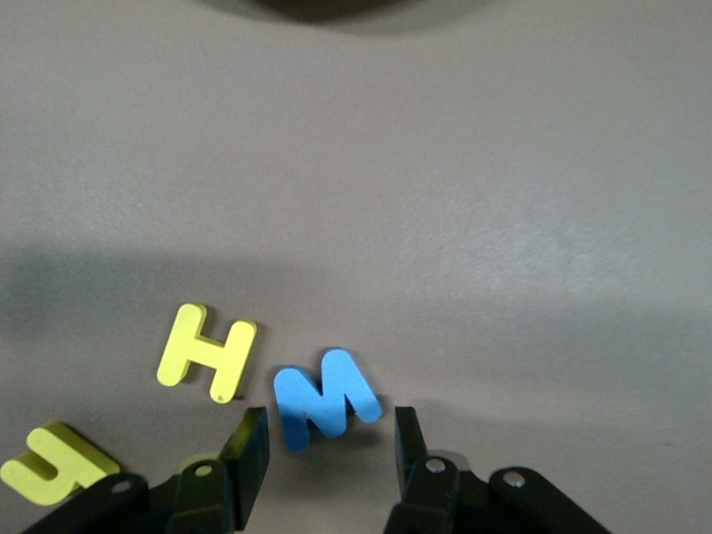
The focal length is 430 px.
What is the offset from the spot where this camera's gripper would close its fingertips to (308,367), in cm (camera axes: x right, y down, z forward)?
(-0.9, -2.1, 0.6)

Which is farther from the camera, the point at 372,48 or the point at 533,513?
the point at 372,48

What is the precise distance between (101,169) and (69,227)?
0.083ft

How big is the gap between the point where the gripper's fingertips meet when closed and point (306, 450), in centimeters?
1.6

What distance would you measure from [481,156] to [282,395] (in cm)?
12.4

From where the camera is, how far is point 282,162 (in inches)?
6.69

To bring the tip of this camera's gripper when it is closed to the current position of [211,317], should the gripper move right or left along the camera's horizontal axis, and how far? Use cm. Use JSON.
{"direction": "left", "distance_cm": 4.6}

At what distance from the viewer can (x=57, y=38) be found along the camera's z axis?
6.45 inches

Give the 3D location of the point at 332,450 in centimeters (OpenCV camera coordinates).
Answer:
(-1.0, 7.2, 17.0)

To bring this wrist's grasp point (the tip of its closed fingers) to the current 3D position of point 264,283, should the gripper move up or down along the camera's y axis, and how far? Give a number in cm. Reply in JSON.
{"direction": "up", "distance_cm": 5.4}

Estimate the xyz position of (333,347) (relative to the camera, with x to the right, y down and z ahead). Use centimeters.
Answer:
(-1.0, 3.1, 17.1)

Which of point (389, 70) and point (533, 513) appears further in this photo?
point (389, 70)

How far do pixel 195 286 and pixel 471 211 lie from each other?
0.11 metres

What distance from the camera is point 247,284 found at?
16.9cm

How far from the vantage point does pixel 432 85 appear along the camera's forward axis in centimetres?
17.4

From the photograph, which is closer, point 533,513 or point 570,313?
point 533,513

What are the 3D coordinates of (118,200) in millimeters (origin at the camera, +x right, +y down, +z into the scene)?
(-93, -26, 165)

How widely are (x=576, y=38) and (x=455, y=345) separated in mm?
138

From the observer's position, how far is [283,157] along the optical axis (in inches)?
6.69

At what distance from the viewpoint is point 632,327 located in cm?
17.9

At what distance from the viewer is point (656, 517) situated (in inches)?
7.07

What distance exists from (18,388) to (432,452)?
162 millimetres

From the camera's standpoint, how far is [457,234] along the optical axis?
0.17m

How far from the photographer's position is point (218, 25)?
0.17 metres
